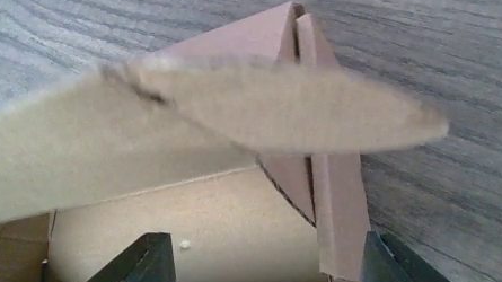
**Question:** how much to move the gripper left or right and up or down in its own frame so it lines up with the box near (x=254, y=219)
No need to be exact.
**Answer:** 0.01 meters to the left; 0.06 meters down.

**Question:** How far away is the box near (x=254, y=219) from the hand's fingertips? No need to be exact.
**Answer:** 0.10 meters.

